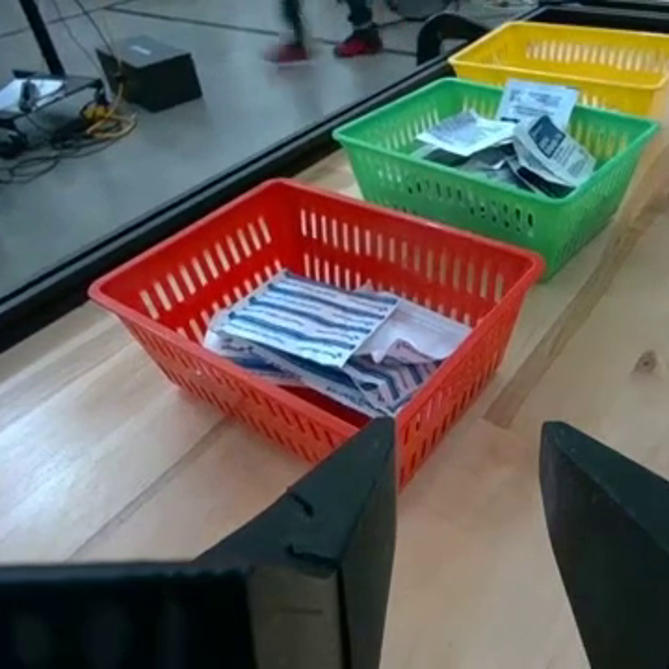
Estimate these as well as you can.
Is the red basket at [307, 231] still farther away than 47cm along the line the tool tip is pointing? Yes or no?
No
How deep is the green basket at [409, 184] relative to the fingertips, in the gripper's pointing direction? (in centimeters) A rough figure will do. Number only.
24
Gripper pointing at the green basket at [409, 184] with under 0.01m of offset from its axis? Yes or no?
No
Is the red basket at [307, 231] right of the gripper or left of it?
left
